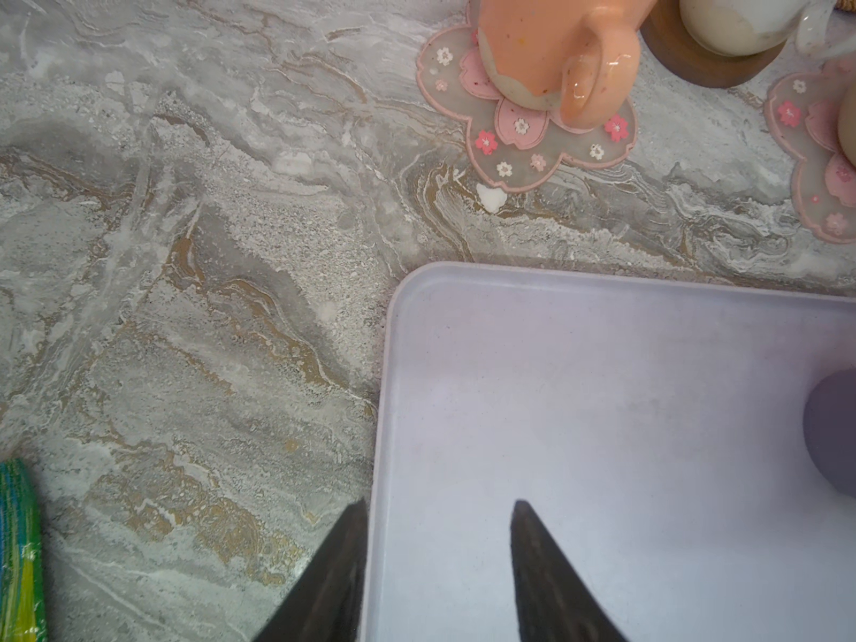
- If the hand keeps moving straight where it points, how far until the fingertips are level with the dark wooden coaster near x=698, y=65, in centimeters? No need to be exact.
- Around 23 centimeters
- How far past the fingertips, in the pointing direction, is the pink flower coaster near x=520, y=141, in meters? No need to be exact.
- Around 0.20 meters
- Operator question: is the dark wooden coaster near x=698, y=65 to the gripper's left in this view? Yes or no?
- No
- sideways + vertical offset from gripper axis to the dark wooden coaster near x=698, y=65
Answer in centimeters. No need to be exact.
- Right by 18 centimeters and up by 12 centimeters
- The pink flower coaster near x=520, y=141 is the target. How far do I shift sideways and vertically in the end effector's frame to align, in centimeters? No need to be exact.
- Right by 6 centimeters and up by 8 centimeters
